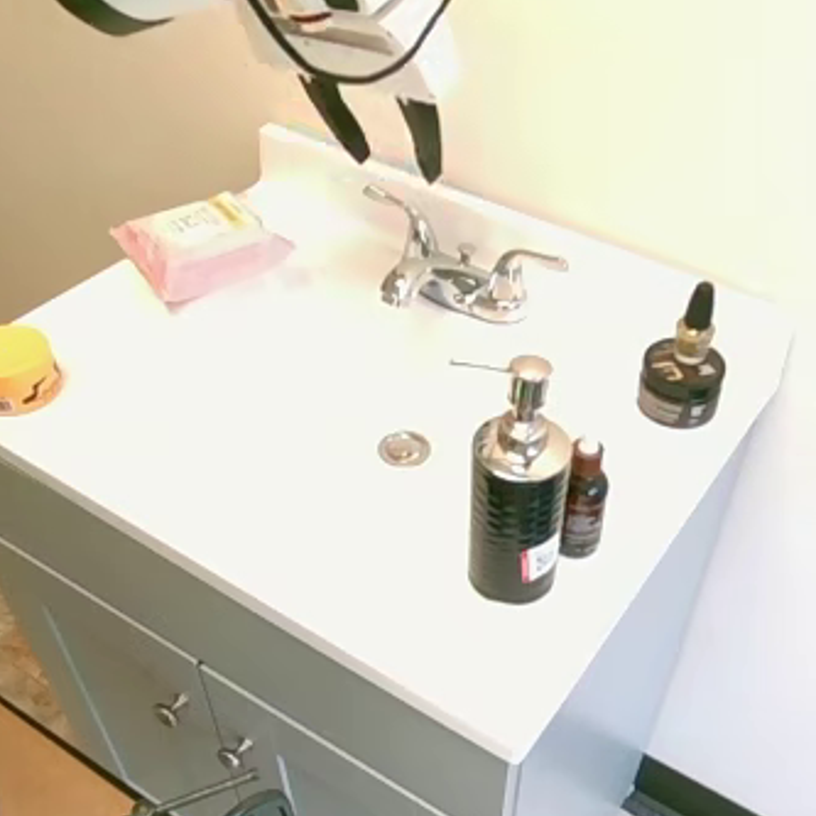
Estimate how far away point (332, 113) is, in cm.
82.6
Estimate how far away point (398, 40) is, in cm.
67.5
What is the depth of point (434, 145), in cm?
79.9
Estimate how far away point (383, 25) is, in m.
0.67
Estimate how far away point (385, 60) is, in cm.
71.0
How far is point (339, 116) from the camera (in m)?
0.83
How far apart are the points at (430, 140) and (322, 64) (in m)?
0.10
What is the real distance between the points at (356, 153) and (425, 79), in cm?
17.4
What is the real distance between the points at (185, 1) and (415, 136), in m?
0.23
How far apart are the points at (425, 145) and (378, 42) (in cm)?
9.9
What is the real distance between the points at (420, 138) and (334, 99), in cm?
9.6
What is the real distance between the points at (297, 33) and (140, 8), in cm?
17.6
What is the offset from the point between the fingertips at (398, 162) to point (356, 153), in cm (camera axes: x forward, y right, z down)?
1.0, -3.8, -1.2
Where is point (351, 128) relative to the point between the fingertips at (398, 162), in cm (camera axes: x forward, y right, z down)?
-0.5, -4.0, -2.8
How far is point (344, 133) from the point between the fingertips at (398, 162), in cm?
5.2
